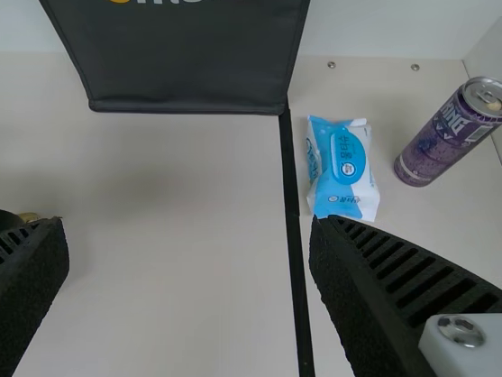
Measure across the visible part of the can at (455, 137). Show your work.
Real size ≈ 5.9 cm
Endpoints: (435, 113), (468, 152)
Size in pixels = sqrt((468 - 435)^2 + (152 - 113)^2) = 51 px
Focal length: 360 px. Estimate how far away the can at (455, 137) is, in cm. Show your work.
Distance = focal length * real size / size in pixels = 360 * 5.9 / 51 = 41.6 cm
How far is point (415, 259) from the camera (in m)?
0.084
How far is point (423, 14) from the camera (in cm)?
53.1
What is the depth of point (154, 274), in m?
0.436
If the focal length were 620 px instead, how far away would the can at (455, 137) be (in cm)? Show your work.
Distance = focal length * real size / size in pixels = 620 * 5.9 / 51 = 71.7 cm
